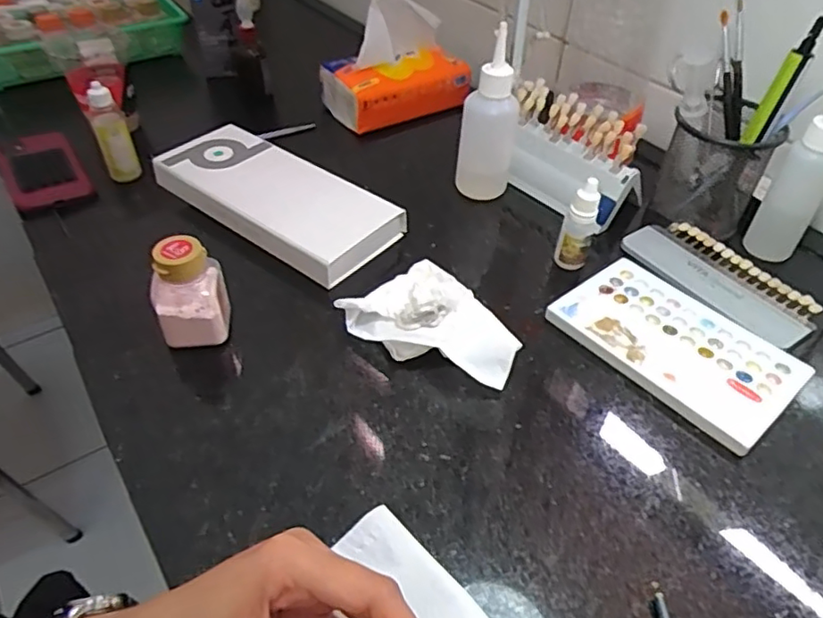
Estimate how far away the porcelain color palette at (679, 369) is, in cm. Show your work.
Opposite edges: (587, 279), (780, 415)
Actual span: about 16.5 cm
Span in pixels = sqrt((780 - 587)^2 + (415 - 279)^2) = 236 px
Focal length: about 600 px
Depth = focal length * actual span / span in pixels = 600 * 16.5 / 236 = 41.9 cm
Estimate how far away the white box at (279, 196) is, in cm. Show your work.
Opposite edges: (166, 151), (377, 256)
Actual span: about 20.5 cm
Span in pixels = sqrt((377 - 166)^2 + (256 - 151)^2) = 236 px
Depth = focal length * actual span / span in pixels = 600 * 20.5 / 236 = 52.1 cm
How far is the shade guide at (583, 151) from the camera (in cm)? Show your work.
Opposite edges: (517, 83), (641, 202)
Actual span: about 15.4 cm
Span in pixels = sqrt((641 - 517)^2 + (202 - 83)^2) = 172 px
Depth = focal length * actual span / span in pixels = 600 * 15.4 / 172 = 53.7 cm
